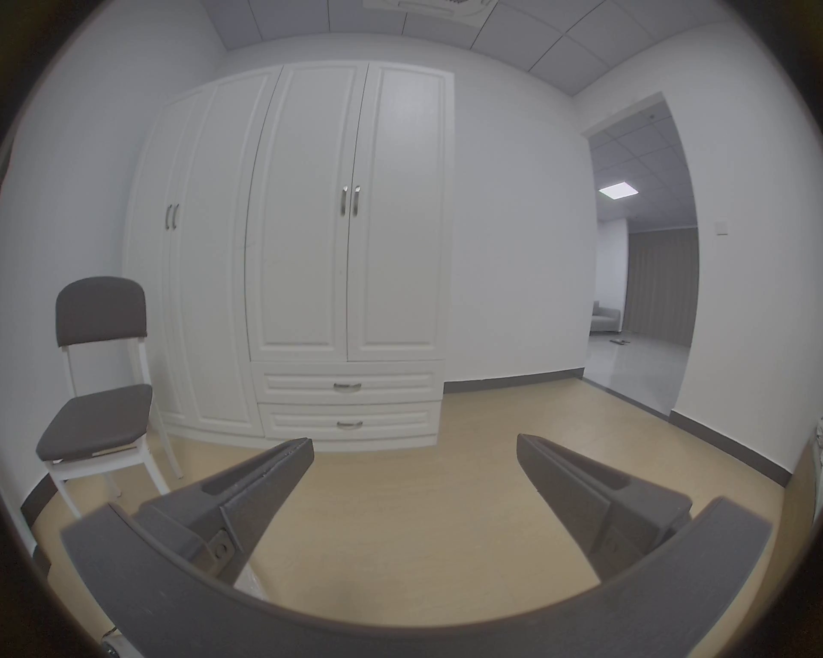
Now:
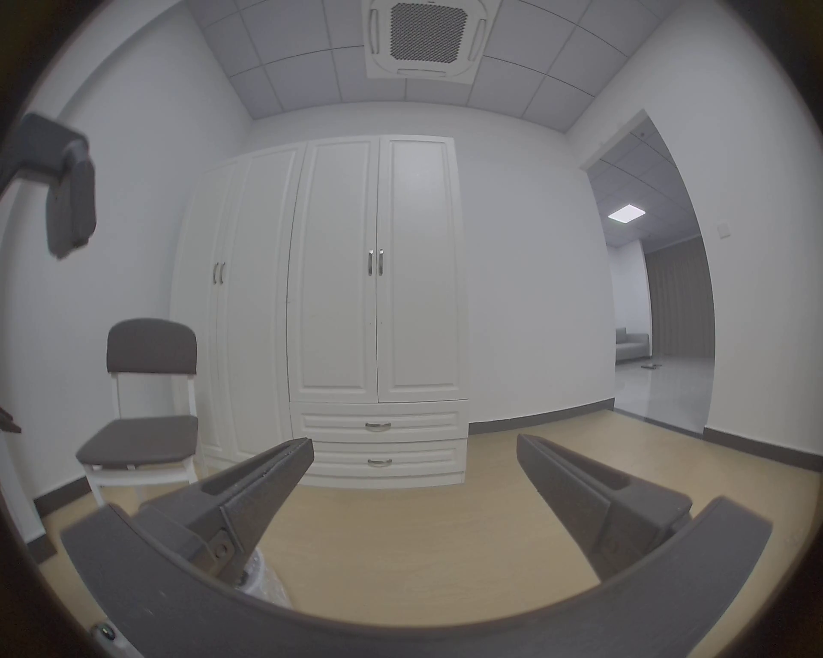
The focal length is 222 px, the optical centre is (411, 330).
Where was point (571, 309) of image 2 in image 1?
[553, 276]
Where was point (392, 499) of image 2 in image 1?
[363, 462]
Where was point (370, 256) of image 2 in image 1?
[345, 193]
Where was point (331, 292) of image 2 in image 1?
[296, 234]
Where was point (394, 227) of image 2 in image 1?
[375, 162]
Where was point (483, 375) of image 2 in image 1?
[459, 334]
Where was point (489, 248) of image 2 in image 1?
[477, 201]
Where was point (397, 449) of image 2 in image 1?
[368, 410]
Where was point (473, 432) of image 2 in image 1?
[447, 391]
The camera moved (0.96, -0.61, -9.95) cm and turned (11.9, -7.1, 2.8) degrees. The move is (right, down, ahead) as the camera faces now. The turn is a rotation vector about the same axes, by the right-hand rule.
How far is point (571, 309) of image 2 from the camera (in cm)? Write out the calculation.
Match in image 1: (553, 276)
Lens distortion: too large to triangulate
Depth ≈ 158.2 cm
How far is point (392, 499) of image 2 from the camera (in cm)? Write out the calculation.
Match in image 1: (363, 462)
Lens distortion: too large to triangulate
Depth ≈ 84.7 cm
